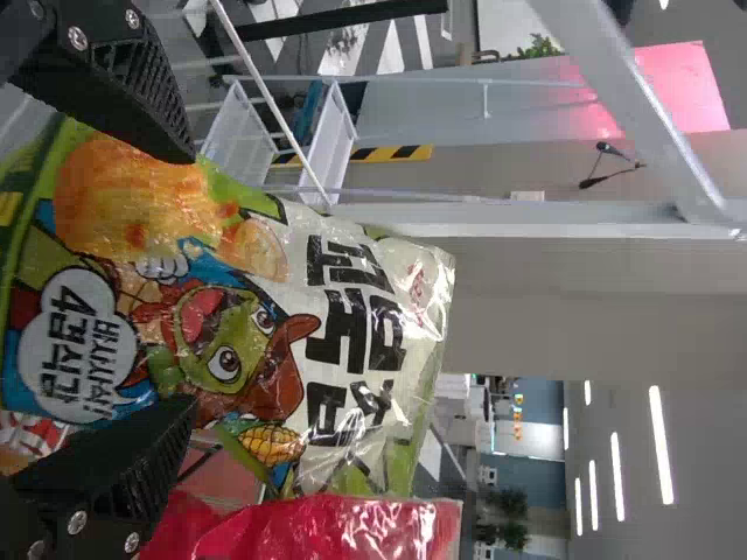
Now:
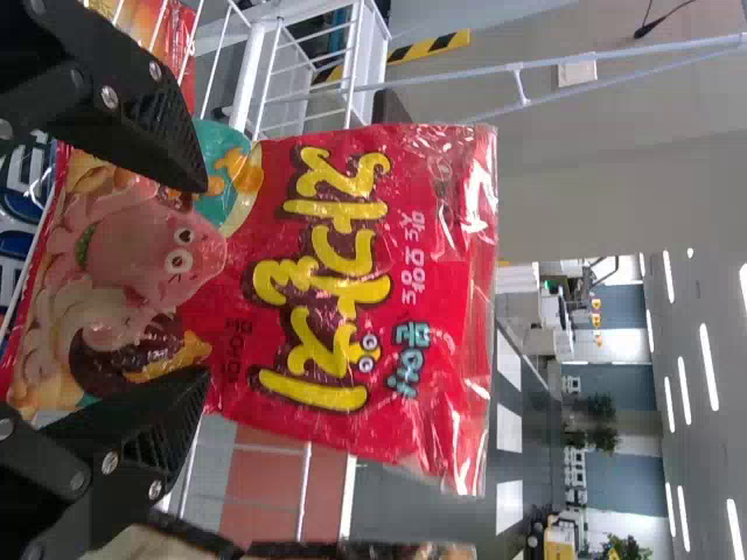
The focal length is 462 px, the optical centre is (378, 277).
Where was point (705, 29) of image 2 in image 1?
[640, 195]
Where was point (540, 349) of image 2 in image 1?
[462, 439]
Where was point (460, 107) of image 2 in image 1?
hidden
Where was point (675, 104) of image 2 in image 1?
[612, 257]
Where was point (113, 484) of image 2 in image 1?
on the gripper
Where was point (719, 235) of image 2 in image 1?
[640, 375]
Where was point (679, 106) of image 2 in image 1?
[616, 260]
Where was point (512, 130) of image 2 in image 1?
[462, 252]
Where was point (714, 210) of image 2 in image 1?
[638, 354]
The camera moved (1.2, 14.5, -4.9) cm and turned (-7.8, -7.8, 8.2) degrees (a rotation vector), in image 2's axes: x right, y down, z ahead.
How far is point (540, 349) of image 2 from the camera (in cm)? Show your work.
Match in image 1: (462, 439)
Lens distortion: small
Corrected for the turn = (462, 439) rotated by (7.8, 7.8, -8.2) degrees = (543, 358)
Parallax in y = 358 - 349 = 9 px, too small to triangulate
Estimated depth: about 749.0 cm
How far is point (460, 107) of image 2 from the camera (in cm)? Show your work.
Match in image 1: hidden, so can't triangulate
Estimated depth: about 160.5 cm
